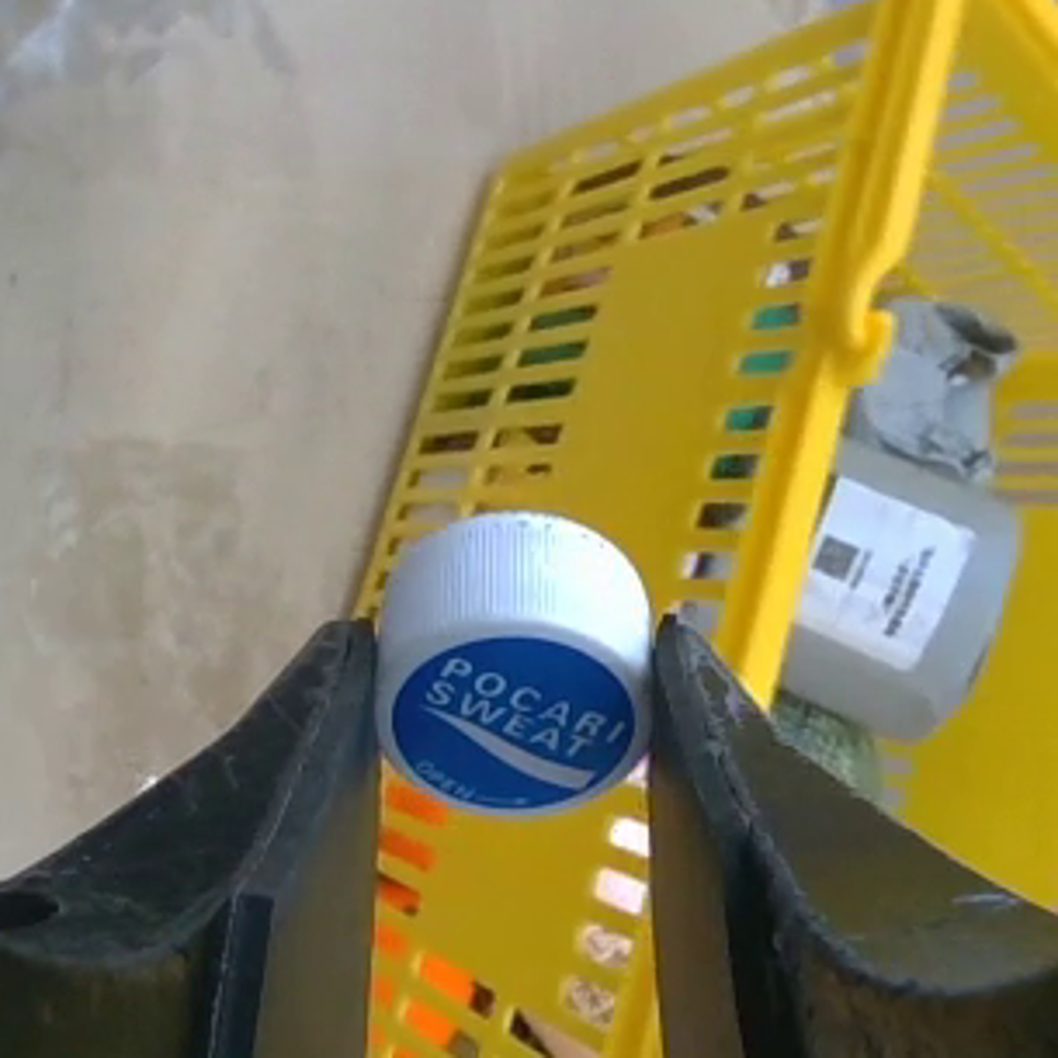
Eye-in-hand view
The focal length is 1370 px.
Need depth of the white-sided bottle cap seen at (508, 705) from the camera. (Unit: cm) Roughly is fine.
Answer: Approximately 13 cm.
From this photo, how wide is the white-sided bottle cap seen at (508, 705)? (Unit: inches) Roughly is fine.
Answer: Approximately 1 in.
